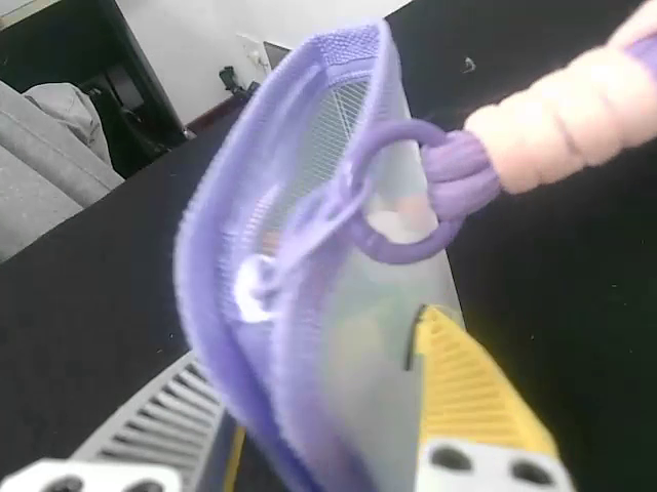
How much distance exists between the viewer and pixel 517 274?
322 millimetres

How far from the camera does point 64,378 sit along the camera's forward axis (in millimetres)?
376

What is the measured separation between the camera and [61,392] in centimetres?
36.8

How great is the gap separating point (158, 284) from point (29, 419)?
0.457 feet

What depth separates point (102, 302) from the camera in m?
0.421

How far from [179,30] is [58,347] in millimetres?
1385

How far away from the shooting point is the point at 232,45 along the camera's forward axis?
163.8 cm

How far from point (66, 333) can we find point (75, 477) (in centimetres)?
38.7

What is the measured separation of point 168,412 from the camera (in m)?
0.091

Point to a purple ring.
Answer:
[395,195]

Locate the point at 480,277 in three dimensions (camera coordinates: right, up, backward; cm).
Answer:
(11.4, -2.6, -32.7)

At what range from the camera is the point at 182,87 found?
5.307 ft

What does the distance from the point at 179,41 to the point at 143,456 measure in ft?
5.481

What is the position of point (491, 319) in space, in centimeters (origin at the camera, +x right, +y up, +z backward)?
(11.3, -5.2, -30.5)

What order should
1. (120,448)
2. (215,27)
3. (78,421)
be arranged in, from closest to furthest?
(120,448) < (78,421) < (215,27)

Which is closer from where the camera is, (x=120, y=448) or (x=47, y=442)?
(x=120, y=448)

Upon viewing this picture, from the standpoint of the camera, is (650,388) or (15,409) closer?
(650,388)

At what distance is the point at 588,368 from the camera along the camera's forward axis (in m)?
0.267
